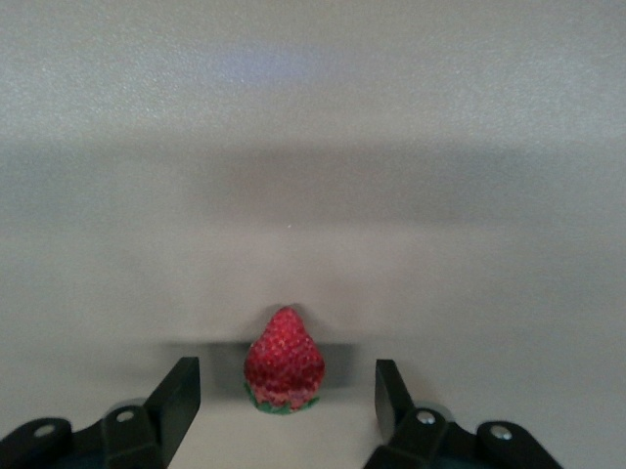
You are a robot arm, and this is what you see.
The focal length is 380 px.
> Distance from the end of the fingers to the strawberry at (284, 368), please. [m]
It measures 0.029 m.
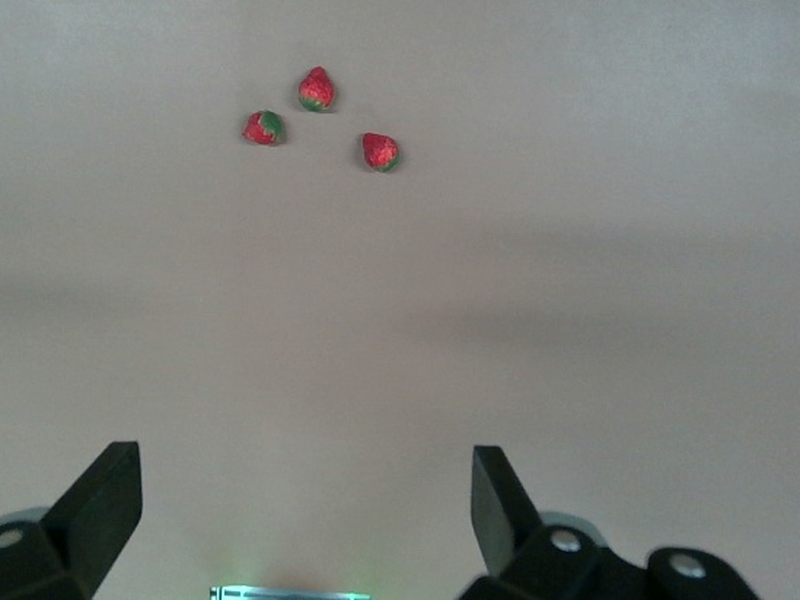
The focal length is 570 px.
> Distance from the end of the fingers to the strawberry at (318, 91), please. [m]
It measures 0.397 m.
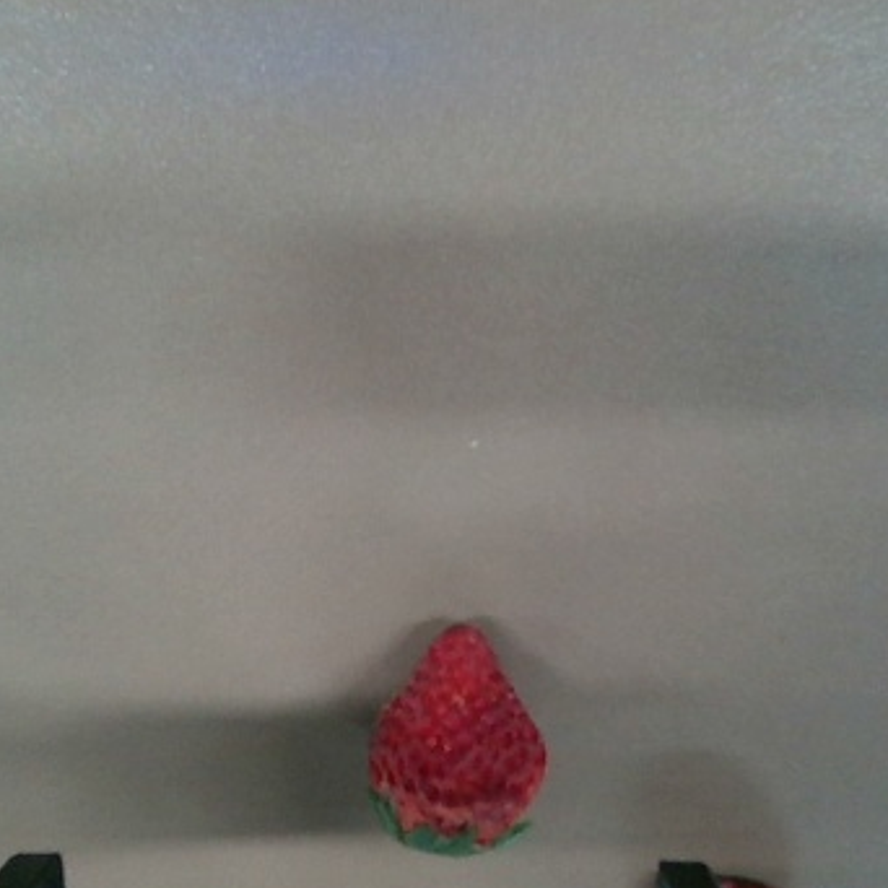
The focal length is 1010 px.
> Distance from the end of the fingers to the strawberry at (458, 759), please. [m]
It measures 0.024 m.
